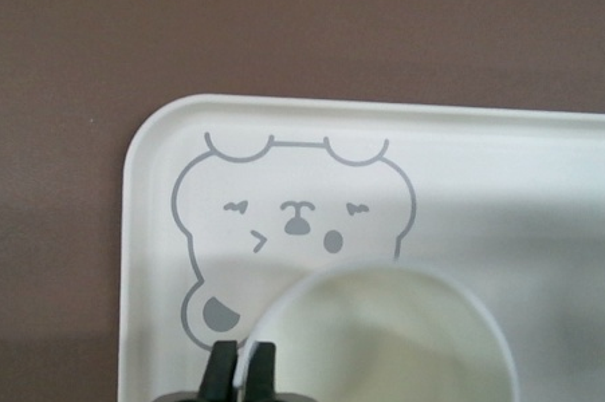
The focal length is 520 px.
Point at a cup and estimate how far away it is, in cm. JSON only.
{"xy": [388, 339], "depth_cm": 20.5}
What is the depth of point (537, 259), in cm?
23.2
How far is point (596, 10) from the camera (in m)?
0.242
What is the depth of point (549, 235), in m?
0.233
